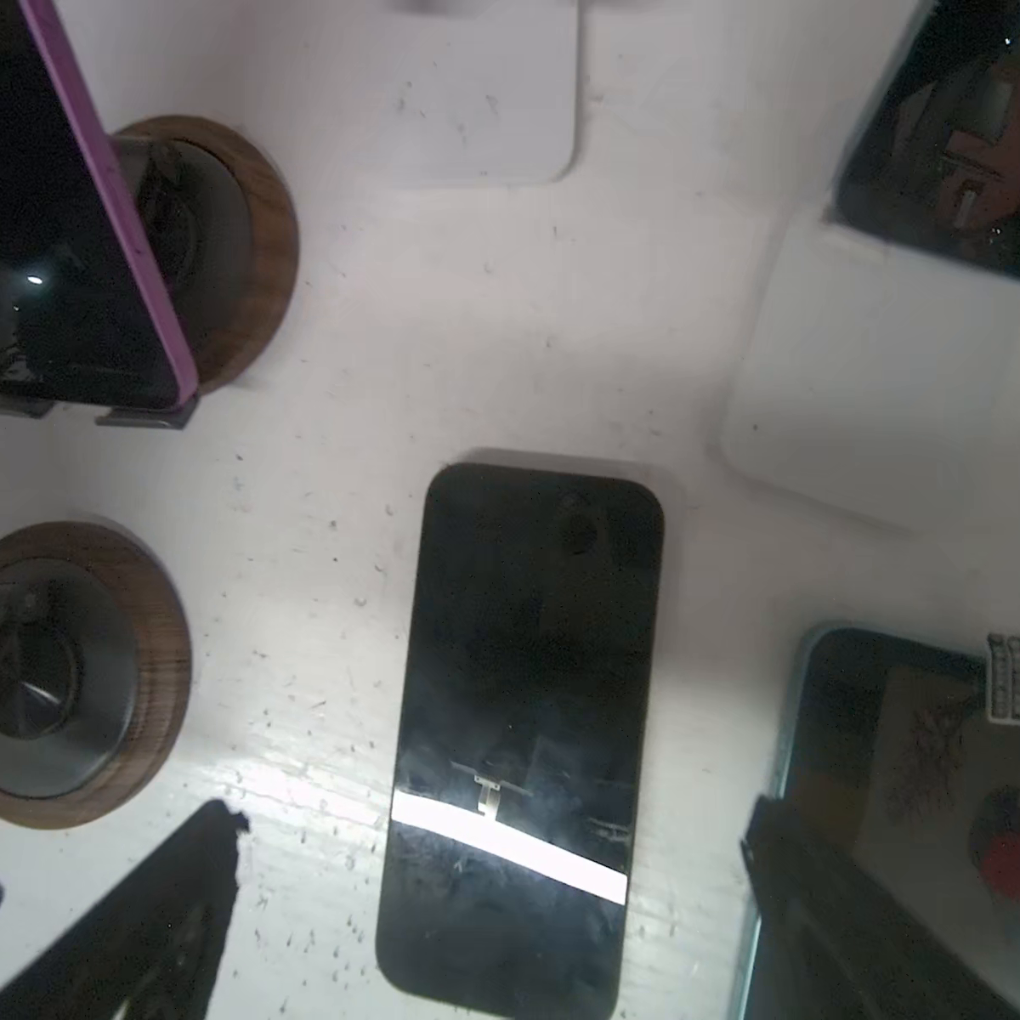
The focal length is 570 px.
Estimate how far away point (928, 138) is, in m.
0.109
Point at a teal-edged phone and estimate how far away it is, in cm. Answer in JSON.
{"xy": [939, 776], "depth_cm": 15.2}
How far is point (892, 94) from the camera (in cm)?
10.6
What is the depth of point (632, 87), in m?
0.185
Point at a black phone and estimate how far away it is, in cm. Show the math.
Pixel: (524, 725)
Edge pixels: (399, 730), (642, 756)
Size in pixels = √((642 - 399)² + (756 - 730)²) = 244 px
Physical size ≈ 7.3 cm
Distance = focal length × physical size / size in pixels = 570 × 7.3 / 244 = 17.1 cm
